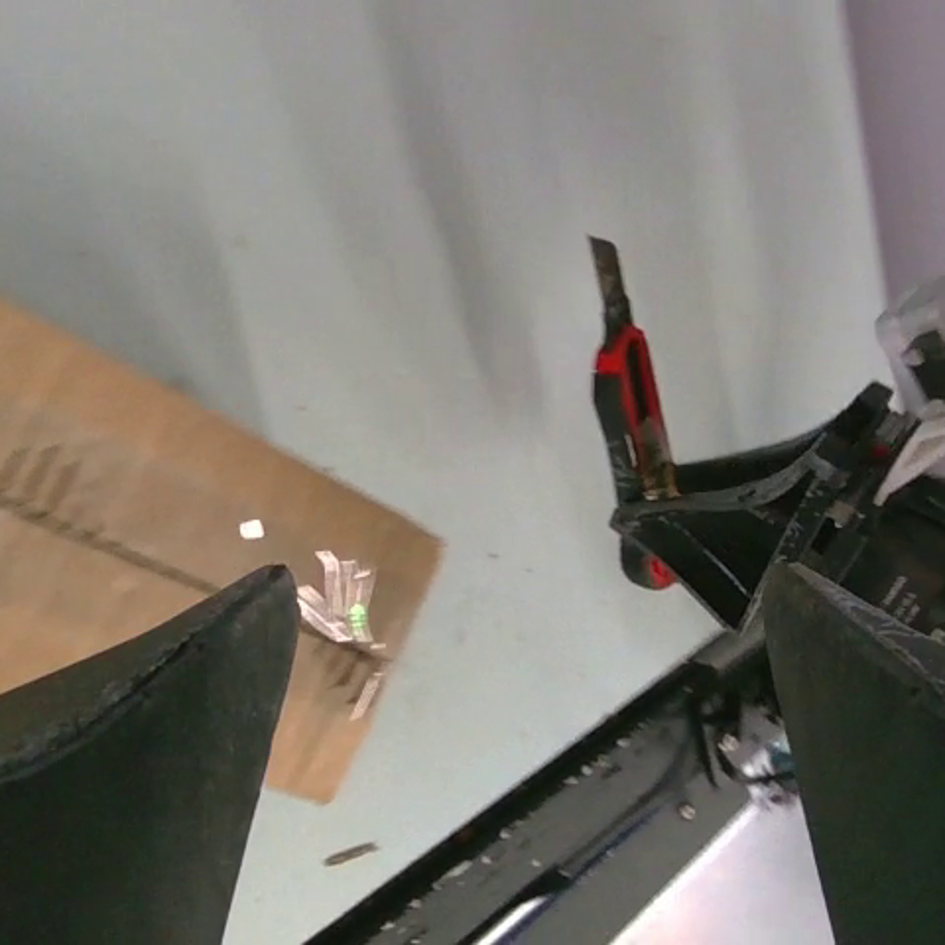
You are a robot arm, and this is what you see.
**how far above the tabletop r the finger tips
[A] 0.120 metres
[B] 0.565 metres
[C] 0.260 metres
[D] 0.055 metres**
C

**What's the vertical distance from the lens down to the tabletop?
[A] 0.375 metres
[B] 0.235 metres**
A

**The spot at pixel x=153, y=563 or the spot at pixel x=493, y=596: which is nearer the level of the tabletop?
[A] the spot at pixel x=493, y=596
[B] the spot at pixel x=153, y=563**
A

